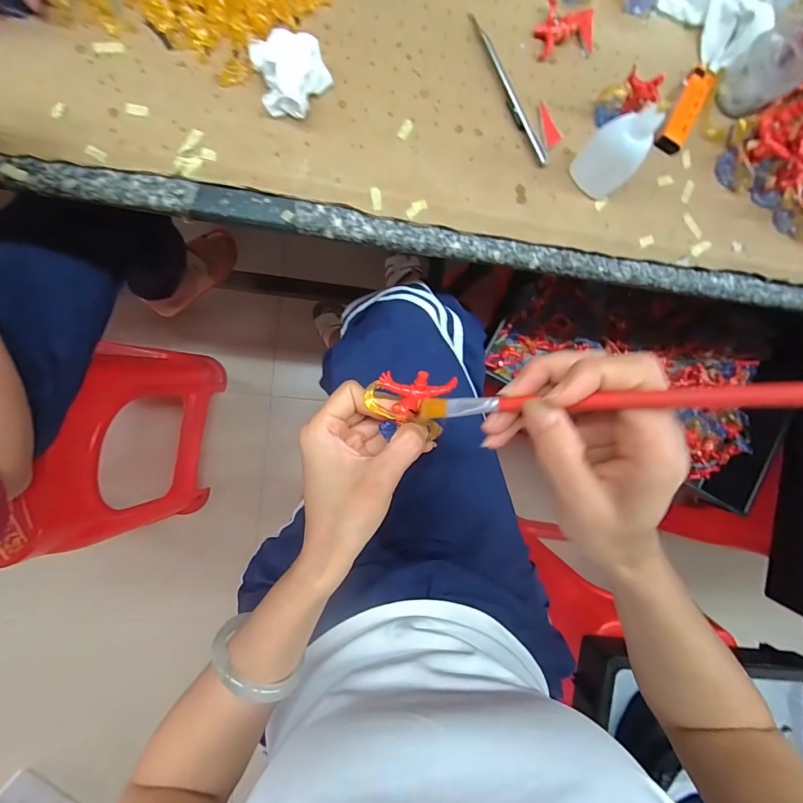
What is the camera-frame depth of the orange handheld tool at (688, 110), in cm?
35.0
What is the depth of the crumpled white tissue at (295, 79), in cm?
29.8
